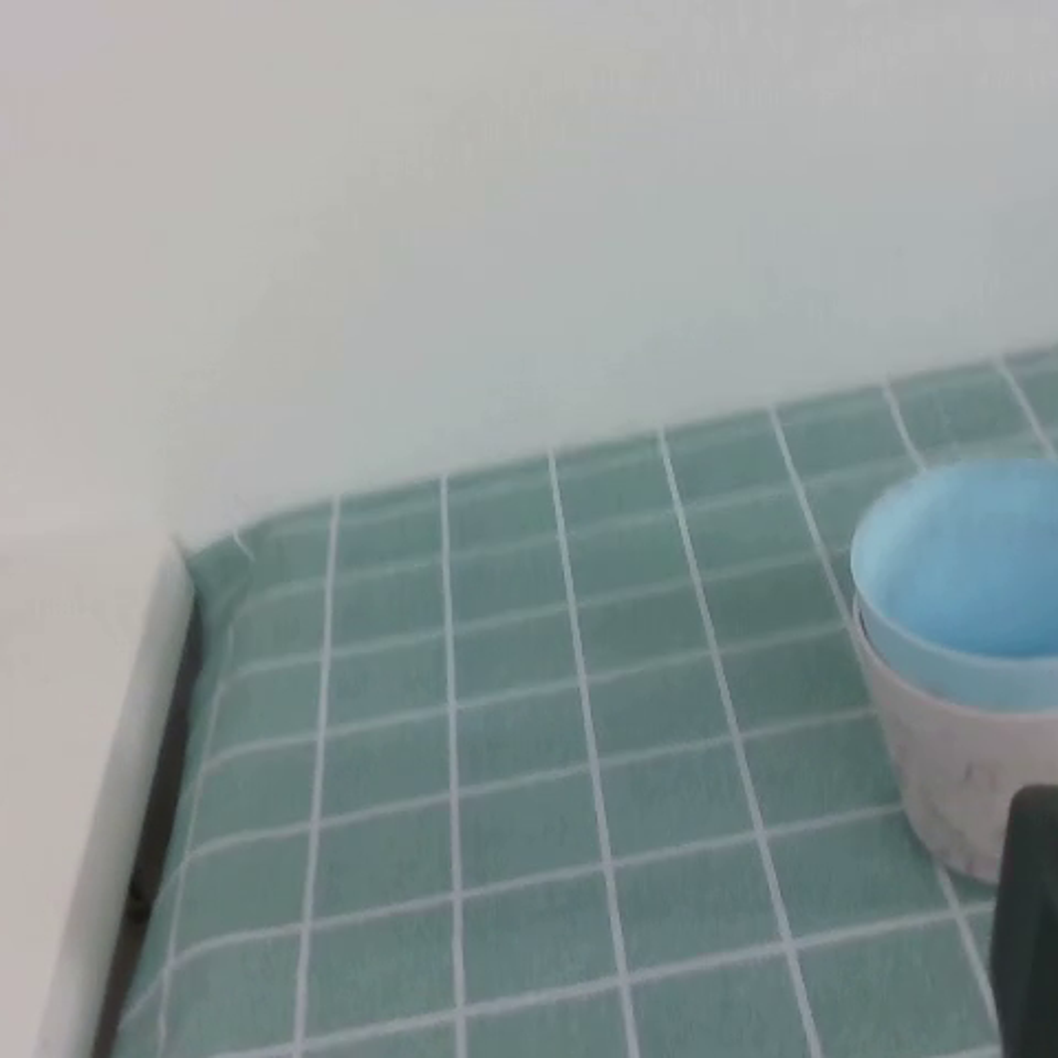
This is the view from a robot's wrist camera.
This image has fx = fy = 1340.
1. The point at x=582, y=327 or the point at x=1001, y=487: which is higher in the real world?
point at x=1001, y=487
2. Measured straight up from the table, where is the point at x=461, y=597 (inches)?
0.0
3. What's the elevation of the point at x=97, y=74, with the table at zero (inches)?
8.1
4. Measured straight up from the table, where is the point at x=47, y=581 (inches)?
0.0
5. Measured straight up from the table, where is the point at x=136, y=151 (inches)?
6.9
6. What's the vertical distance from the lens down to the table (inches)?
13.6
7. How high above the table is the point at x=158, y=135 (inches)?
7.0
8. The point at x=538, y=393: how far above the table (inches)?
1.2
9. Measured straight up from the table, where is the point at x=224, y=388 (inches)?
2.5
